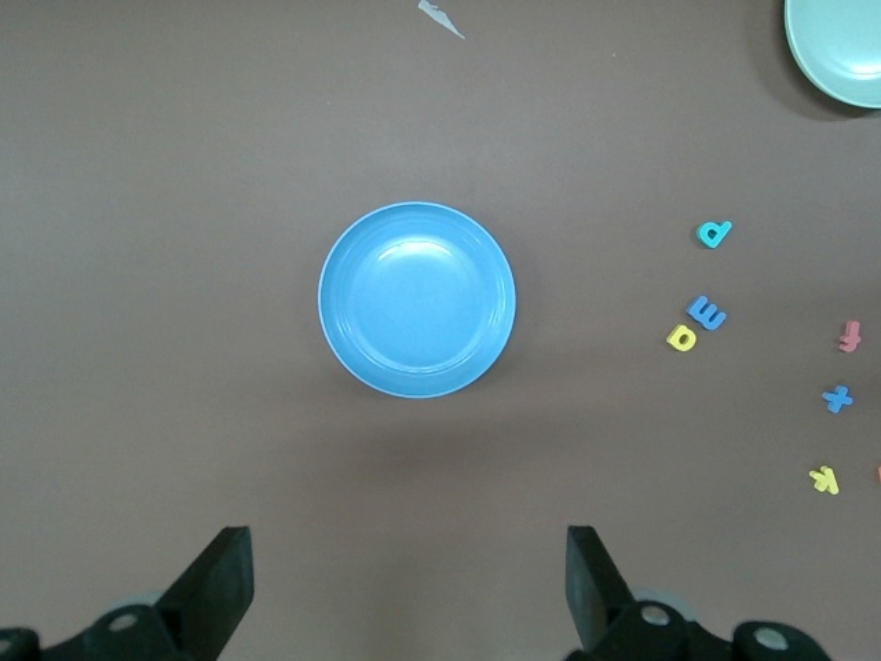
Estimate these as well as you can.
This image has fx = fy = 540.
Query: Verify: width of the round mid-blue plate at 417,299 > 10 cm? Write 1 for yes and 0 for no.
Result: 1
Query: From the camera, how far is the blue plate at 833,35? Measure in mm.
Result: 511 mm.
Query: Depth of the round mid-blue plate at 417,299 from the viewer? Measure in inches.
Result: 21.7 in.
